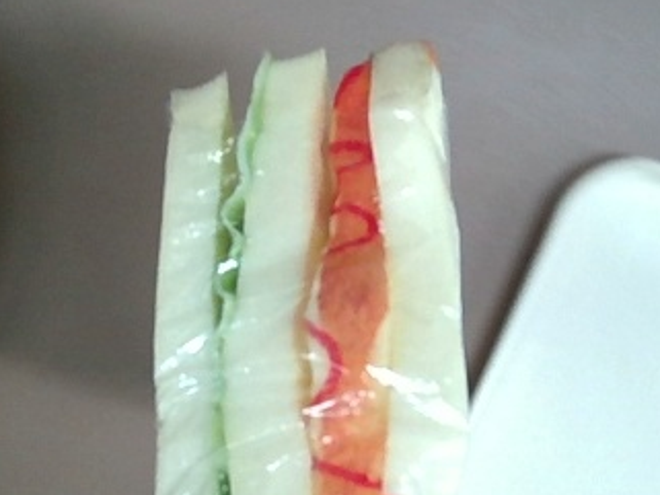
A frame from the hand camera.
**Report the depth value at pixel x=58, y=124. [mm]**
~320 mm.

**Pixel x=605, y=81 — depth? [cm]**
~32.6 cm.

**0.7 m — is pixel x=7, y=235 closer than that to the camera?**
Yes.

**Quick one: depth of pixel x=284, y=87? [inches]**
~5.7 in.

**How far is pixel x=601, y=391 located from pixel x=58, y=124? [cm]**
~26.2 cm.

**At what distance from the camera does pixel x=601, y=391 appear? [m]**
~0.362 m.

